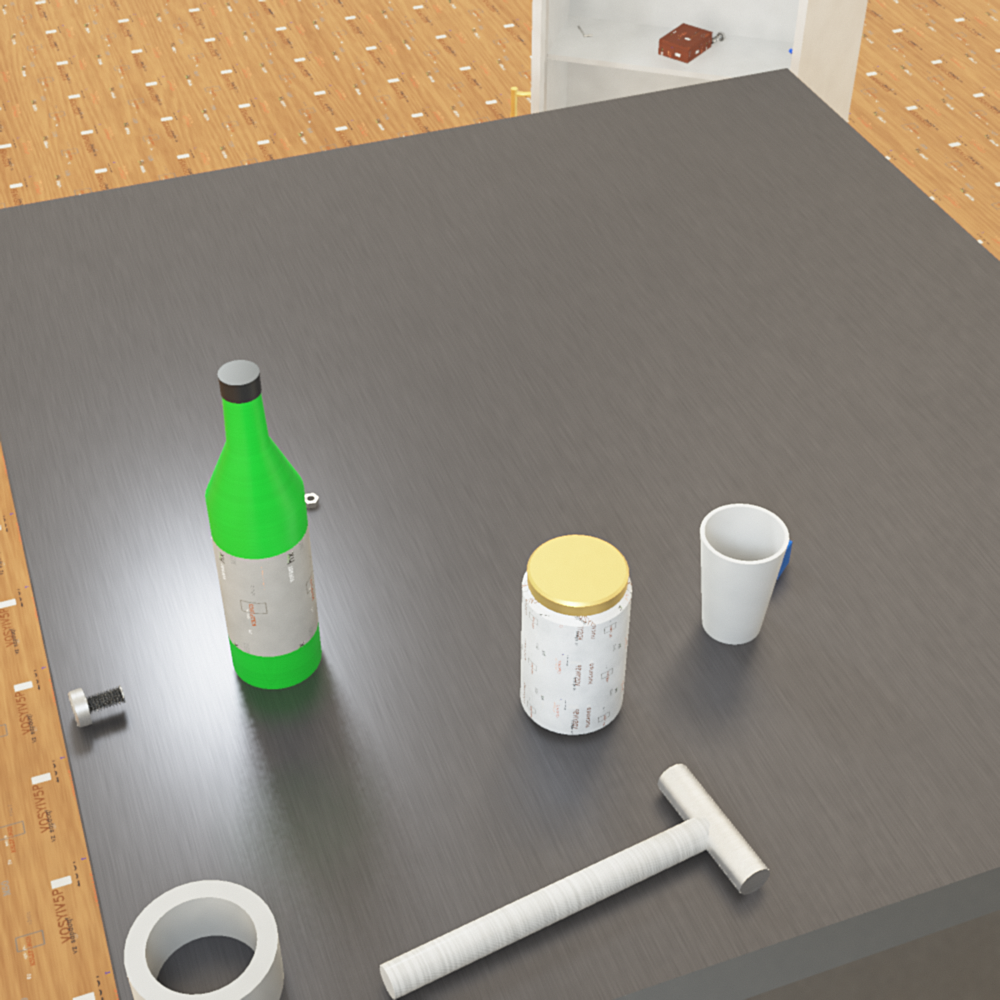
Operator: Estimate the real-world distance between the bottle located at <261, 543> and the point at <215, 482>. Tell me briefly.
Robot: roughly 0.06 meters
Operator: Find the real distance, not the image one, between the jar located at <574, 634> and the bolt located at <93, 703>. Tell me briefly.
Robot: That's roughly 0.40 meters.
Operator: please estimate depth for the jar located at <574, 634>
Tell me briefly.
Robot: Somewhere near 1.18 meters.
Operator: Find the depth of the bolt located at <93, 703>. Tell me briefly.
Robot: Close to 1.27 meters.
Operator: So how far away from us is the hammer located at <590, 886> in this picture? Tell me briefly.
Robot: Roughly 1.13 meters from the viewpoint.
Operator: need distance the hammer located at <590, 886> to the point at <267, 612>
Tell me briefly.
Robot: 0.33 meters
Operator: Range to the bottle located at <261, 543>? Tell me briefly.
Robot: I'd estimate 1.19 meters.
